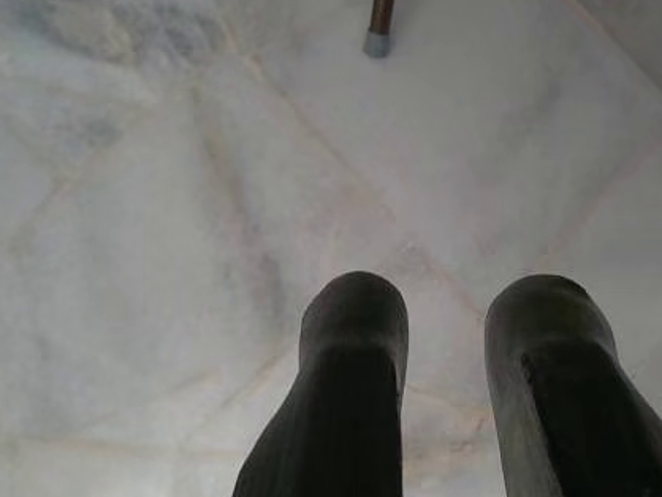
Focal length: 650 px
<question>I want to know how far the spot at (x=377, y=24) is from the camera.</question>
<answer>0.622 metres</answer>
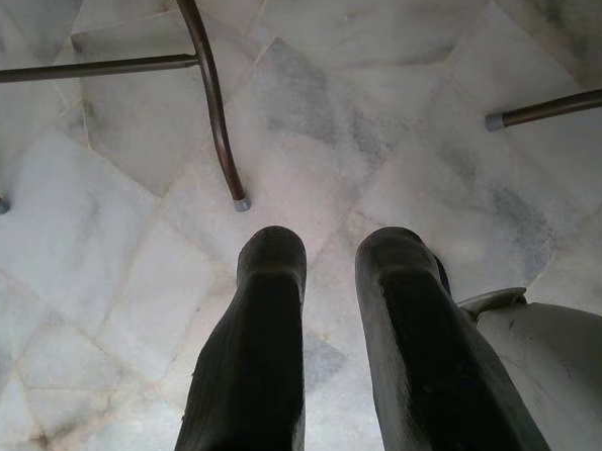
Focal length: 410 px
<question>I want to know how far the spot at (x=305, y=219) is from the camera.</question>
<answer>0.637 metres</answer>
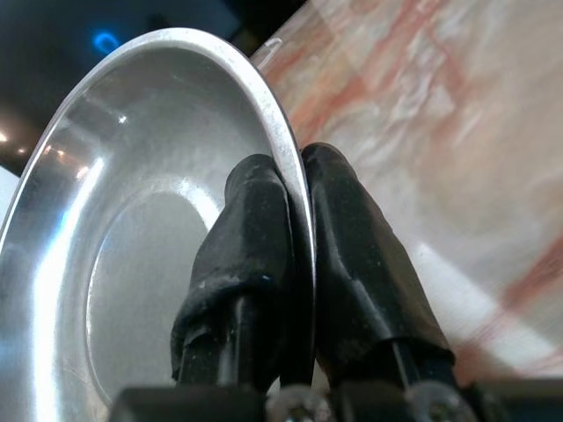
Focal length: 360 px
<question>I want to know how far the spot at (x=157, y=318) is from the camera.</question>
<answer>0.141 metres</answer>
